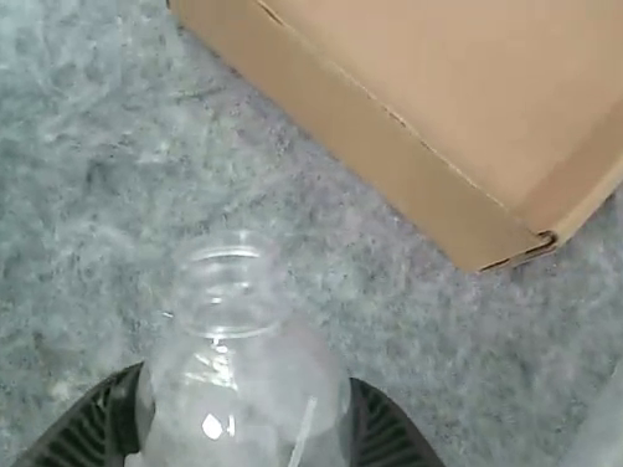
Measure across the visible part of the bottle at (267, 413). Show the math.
Physical span ≈ 4.5 cm
Edge pixels: (138, 413), (349, 413)
Apparent span = 349 - 138 = 211 px
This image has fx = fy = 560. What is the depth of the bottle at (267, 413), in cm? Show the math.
Depth = focal length * physical span / apparent span = 560 * 4.5 / 211 = 11.9 cm
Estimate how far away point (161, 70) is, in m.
0.213
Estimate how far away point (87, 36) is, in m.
0.215
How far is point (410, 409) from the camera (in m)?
0.200
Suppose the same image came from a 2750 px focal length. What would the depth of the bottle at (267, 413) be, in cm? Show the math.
Depth = focal length * physical span / apparent span = 2750 * 4.5 / 211 = 58.6 cm
